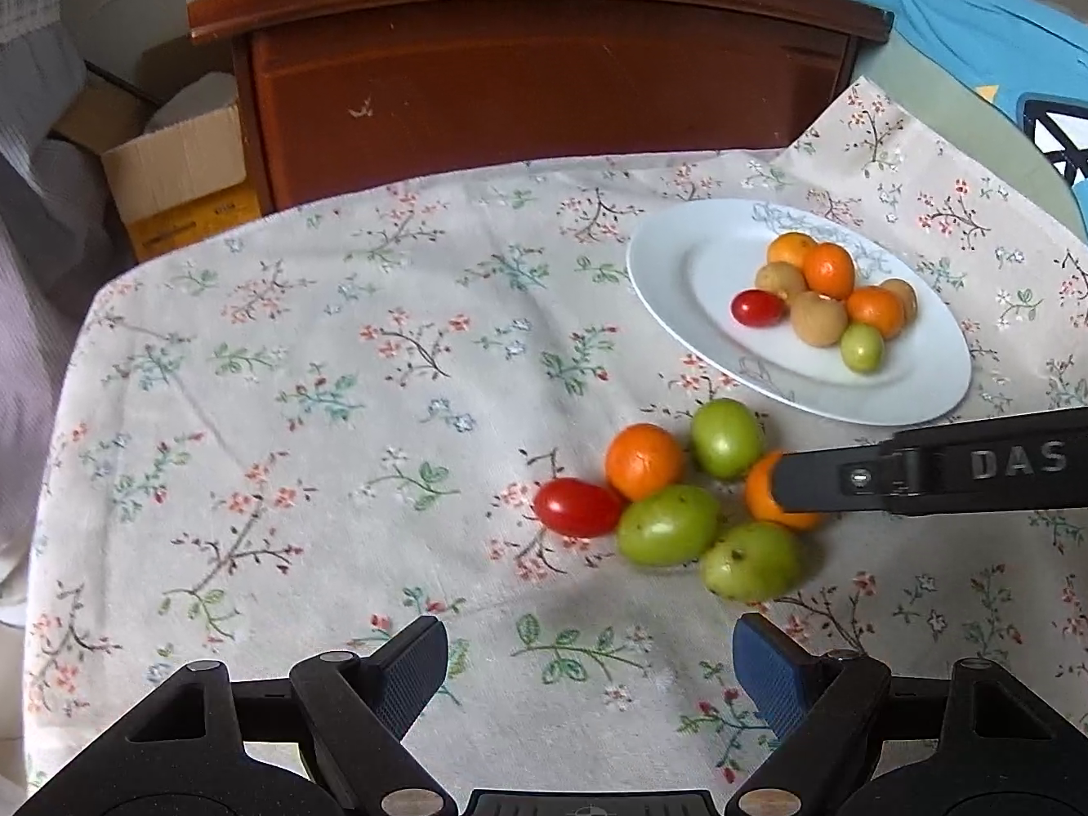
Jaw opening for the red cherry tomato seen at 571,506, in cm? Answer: My estimate is 2.0 cm.
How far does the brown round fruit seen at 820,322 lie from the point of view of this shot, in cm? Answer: Close to 28.1 cm.
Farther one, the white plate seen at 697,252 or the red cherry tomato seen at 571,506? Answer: The white plate is more distant.
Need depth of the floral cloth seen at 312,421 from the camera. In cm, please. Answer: It's about 24.4 cm away.
